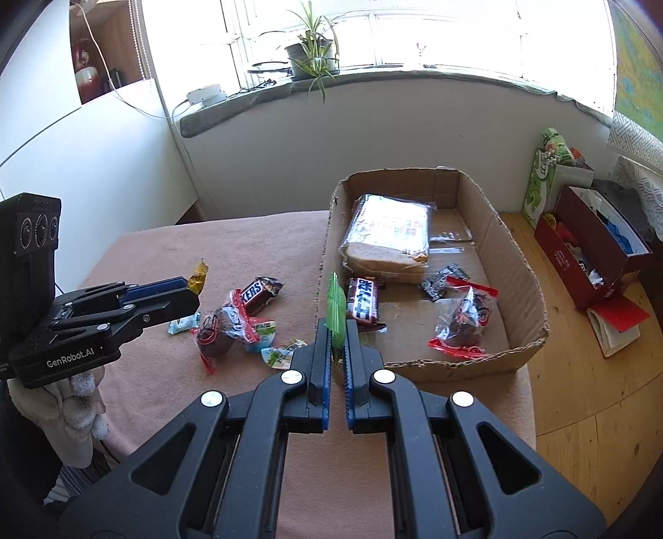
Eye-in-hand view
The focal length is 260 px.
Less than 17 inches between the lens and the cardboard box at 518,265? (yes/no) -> yes
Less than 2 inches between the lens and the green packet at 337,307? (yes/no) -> no
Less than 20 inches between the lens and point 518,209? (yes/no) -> no
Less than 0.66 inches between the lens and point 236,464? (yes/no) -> no
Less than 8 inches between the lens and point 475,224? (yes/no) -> no
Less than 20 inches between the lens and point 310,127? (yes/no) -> no
